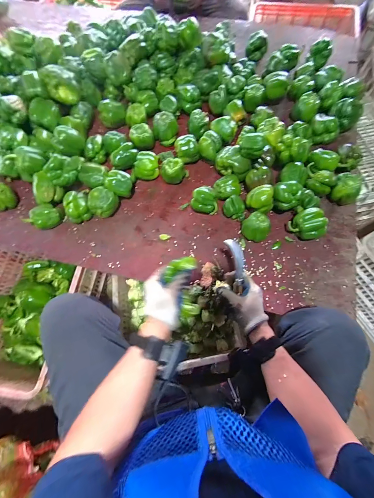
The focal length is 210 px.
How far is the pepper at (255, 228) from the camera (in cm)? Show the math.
Endpoints: (255, 211), (255, 242)
Actual span ≈ 8.7 cm
Apparent span = 242 - 211 = 31 px
Distance from the camera = focal length × actual span / apparent span = 210 × 8.7 / 31 = 58.9 cm
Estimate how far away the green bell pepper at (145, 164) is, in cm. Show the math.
Endpoints: (145, 151), (145, 180)
Actual span ≈ 9.2 cm
Apparent span = 180 - 151 = 29 px
Distance from the camera = focal length × actual span / apparent span = 210 × 9.2 / 29 = 66.6 cm
